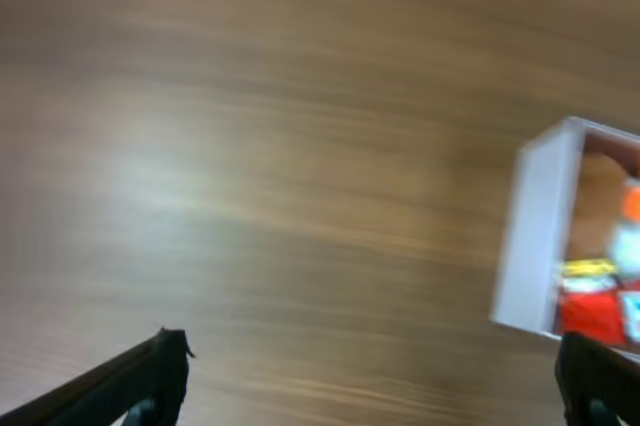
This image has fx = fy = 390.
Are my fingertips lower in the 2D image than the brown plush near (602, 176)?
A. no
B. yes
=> B
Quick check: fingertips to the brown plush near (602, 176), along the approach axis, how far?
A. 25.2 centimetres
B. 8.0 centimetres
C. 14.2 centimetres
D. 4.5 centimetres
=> A
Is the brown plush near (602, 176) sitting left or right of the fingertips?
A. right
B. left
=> A
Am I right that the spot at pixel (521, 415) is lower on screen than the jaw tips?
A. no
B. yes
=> B
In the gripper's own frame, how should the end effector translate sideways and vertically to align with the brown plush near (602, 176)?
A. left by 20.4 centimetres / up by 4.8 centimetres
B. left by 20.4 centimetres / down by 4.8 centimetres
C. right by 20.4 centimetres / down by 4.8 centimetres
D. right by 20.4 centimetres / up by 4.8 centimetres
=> C
